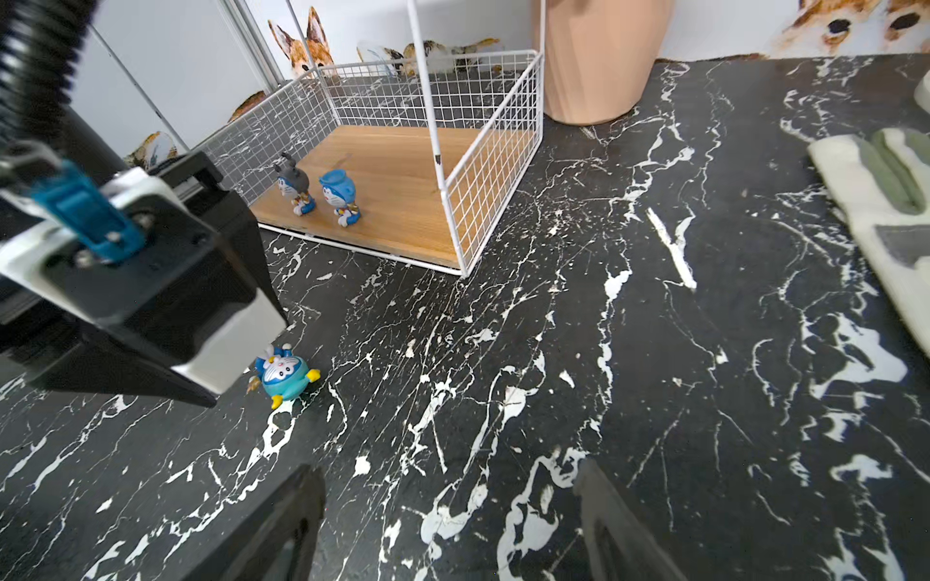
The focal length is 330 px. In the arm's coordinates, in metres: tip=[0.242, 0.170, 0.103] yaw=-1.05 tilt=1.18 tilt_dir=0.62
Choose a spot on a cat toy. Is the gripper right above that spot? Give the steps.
Cat toy: pixel (292, 178)
Going straight down, the gripper lands at: (493, 527)
Offset right in the image ≈ -0.173 m
Offset up in the image ≈ 0.267 m
Image right, in the arm's axes = (cos(yaw), sin(yaw)) = (cos(-1.05), sin(-1.05)) = (0.498, -0.867)
Image up, in the arm's axes = (-sin(yaw), cos(yaw)) = (0.867, 0.498)
Move = offset right × image right + offset up × image up = -0.173 × (0.498, -0.867) + 0.267 × (0.867, 0.498) = (0.145, 0.283) m
Goal = tip + move = (0.242, 0.170) + (0.145, 0.283) = (0.387, 0.453) m
Distance to move = √(0.145² + 0.283²) = 0.318 m
Lined up (within 0.02 m)? 0.318 ≥ 0.02, so no
